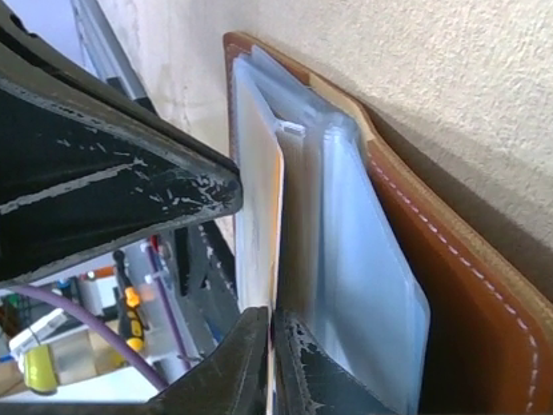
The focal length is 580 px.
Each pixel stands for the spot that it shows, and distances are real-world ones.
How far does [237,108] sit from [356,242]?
0.254 ft

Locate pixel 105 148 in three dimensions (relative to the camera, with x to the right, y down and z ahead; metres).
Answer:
(-0.049, -0.017, 0.165)

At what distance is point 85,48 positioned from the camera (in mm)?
636

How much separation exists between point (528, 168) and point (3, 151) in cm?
13.4

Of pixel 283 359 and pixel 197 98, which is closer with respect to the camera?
pixel 283 359

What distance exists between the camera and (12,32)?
0.16 m

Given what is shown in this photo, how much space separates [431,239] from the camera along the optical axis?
102 mm

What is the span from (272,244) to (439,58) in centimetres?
7.0

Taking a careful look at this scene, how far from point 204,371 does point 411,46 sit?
2.71 inches

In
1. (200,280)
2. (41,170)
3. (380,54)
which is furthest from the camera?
(200,280)

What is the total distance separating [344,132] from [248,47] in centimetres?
7.0

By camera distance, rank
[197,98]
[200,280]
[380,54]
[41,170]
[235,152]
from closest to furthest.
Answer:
1. [380,54]
2. [41,170]
3. [235,152]
4. [197,98]
5. [200,280]

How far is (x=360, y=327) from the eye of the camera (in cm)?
12.0

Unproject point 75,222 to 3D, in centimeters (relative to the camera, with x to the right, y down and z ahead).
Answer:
(-6.1, 0.5, 17.4)

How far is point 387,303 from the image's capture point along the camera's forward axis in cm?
10.9

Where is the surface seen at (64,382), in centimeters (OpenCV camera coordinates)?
(-30.6, 25.2, 82.5)

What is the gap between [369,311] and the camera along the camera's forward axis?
115mm

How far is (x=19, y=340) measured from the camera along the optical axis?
4.079 feet

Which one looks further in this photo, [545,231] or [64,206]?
[64,206]

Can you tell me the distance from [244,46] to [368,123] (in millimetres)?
76

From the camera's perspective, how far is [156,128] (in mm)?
172

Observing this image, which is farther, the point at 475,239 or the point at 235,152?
the point at 235,152

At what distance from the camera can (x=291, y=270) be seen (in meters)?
0.15
